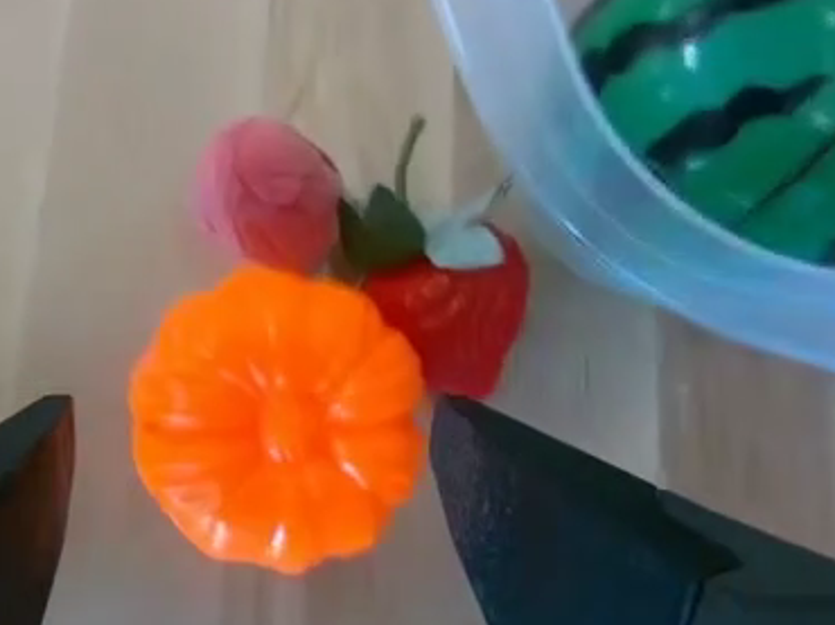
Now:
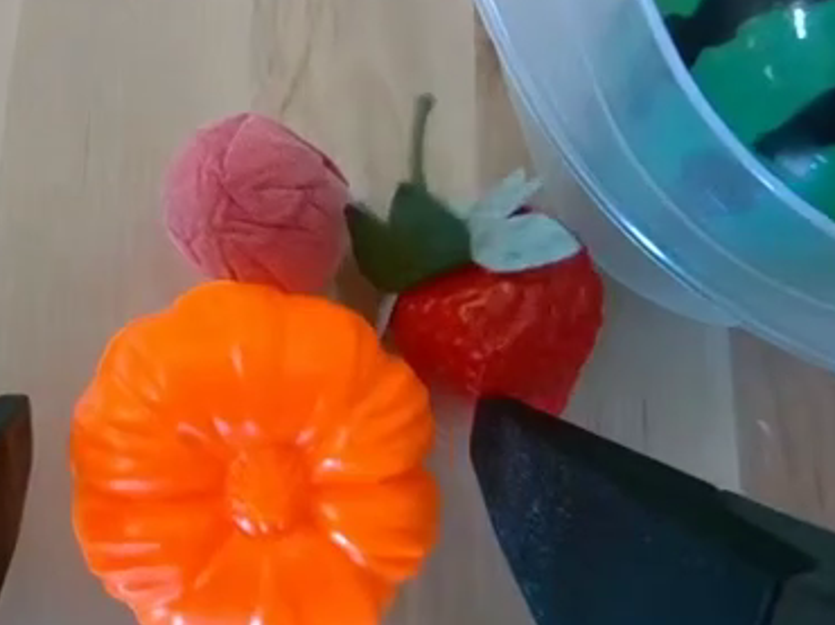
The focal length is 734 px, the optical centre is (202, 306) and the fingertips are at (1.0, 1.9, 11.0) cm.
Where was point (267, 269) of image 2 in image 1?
[272, 243]
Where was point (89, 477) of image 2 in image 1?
[148, 417]
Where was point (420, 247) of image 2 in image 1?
[389, 237]
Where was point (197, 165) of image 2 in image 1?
[217, 159]
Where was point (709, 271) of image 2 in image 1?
[617, 251]
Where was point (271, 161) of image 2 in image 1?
[279, 157]
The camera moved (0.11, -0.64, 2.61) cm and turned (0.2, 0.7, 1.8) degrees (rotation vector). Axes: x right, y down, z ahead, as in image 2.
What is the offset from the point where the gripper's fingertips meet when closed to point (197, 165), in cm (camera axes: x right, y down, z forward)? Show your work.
Match in image 1: (217, 159)
Lens distortion: small
Corrected for the turn = (217, 159) rotated by (-0.2, -0.7, -1.8) degrees = (203, 161)
Disparity in x = 203 - 197 = 6 px, too small to triangulate
Depth ≈ 11.0 cm
Right of the camera = (x - centre x) * depth / focal length = (197 - 202) * 11.0 / 734 = -0.1 cm
Down from the camera = (y - centre y) * depth / focal length = (165 - 306) * 11.0 / 734 = -2.1 cm
From the fingertips = (right, down, depth) - fingertips = (-0.1, -2.1, 11.0) - (1.0, 1.9, 11.0) = (-1.1, -4.0, 0.0) cm
Between the fingers? no
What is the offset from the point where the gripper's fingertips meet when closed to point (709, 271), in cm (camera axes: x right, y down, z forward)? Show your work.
Match in image 1: (617, 251)
Lens distortion: small
Corrected for the turn = (617, 251) rotated by (-0.2, -0.7, -1.8) degrees = (603, 241)
Disparity in x = 603 - 709 = -106 px
Pixels from centre = 603 - 202 = 401 px
Depth = (focal length * move right - pixels from centre * move ahead) / disparity = (734 * 0.11 - 401 * 2.61) / (-106) = (80.74 - 1046.61) / (-106) = -965.87 / (-106) = 9.1 cm
Right of the camera = (x - centre x) * depth / focal length = (709 - 202) * 9.1 / 734 = 6.3 cm
Down from the camera = (y - centre y) * depth / focal length = (271 - 306) * 9.1 / 734 = -0.4 cm
From the fingertips = (right, down, depth) - fingertips = (6.3, -0.4, 9.1) - (1.0, 1.9, 11.0) = (5.3, -2.3, -1.9) cm
Between the fingers? no
